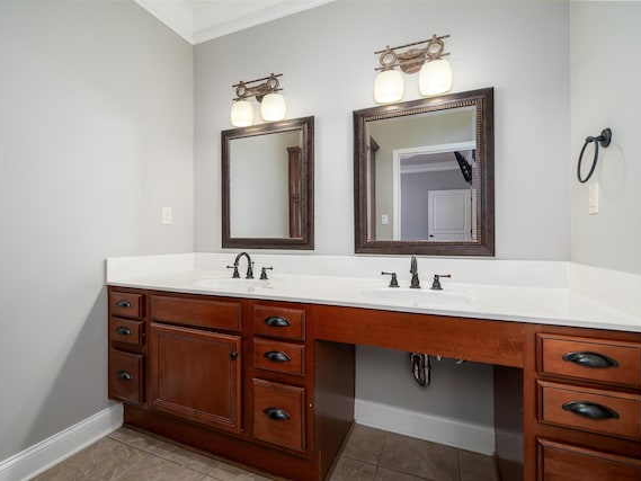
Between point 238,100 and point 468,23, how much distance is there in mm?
1404

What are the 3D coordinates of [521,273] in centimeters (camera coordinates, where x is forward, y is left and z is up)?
(145, -96, -16)

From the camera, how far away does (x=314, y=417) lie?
4.16ft

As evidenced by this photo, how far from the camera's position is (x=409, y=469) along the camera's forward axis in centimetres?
143

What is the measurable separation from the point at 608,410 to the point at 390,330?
2.14ft

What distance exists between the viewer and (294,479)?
136cm

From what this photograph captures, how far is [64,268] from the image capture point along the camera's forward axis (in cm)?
152

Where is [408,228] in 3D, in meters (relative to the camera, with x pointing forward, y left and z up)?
(1.64, -0.48, 0.07)

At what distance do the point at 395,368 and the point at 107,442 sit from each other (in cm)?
163

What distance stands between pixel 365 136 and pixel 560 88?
91 cm

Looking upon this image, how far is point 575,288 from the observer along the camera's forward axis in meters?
1.33

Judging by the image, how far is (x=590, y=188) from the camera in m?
1.20

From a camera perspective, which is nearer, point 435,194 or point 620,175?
point 620,175

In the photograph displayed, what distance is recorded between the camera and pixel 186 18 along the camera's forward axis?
2.11 metres

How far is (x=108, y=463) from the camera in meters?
1.46

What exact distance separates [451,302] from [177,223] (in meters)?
1.81

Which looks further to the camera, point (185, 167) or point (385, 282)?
point (185, 167)

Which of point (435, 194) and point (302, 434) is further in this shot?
point (435, 194)

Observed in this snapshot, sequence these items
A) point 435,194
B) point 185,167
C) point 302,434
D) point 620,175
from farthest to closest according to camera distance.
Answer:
1. point 185,167
2. point 435,194
3. point 302,434
4. point 620,175

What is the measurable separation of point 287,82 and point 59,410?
7.25 feet

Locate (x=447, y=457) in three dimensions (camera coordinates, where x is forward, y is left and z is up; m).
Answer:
(1.50, -0.63, -1.08)

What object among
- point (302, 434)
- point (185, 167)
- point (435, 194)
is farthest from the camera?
point (185, 167)

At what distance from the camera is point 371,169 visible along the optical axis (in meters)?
1.72
